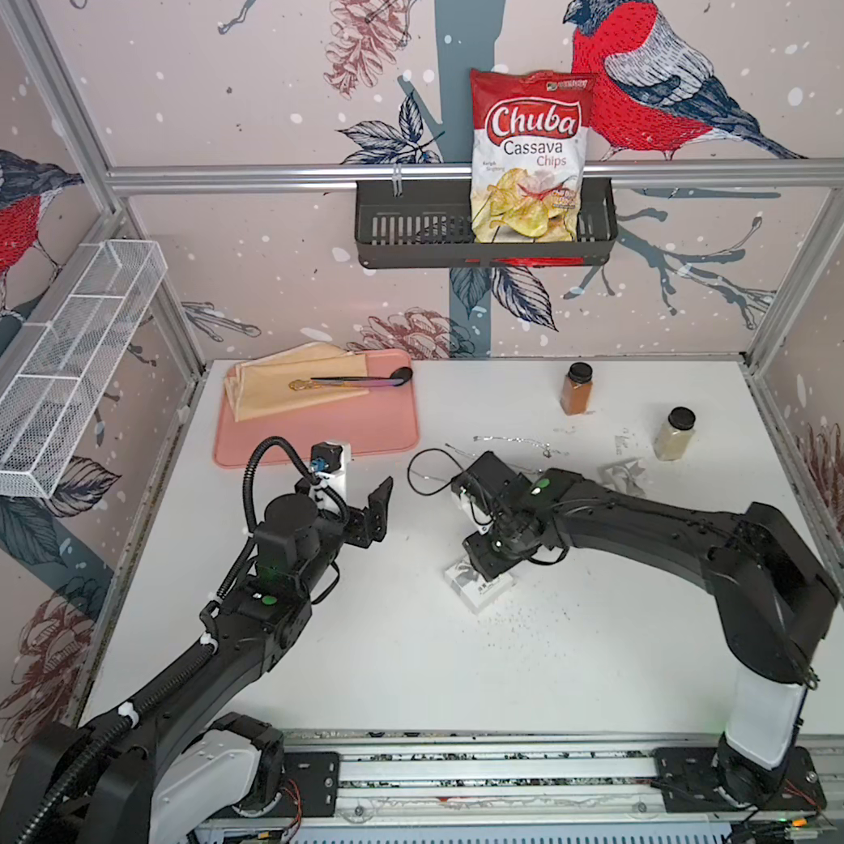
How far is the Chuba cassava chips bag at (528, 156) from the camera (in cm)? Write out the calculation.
Endpoints: (472, 156), (584, 156)
Actual size ≈ 16.4 cm
Size in the image = 584 − 472 = 112 px
Focal length ≈ 590 px
Distance from the camera = focal length × actual size ÷ size in the image = 590 × 16.4 ÷ 112 = 86.4 cm
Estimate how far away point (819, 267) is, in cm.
106.1
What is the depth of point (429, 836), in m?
0.715
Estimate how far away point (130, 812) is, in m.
0.403
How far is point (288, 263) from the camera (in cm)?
109.6
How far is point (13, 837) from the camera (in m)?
0.407
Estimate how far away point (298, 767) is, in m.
0.753
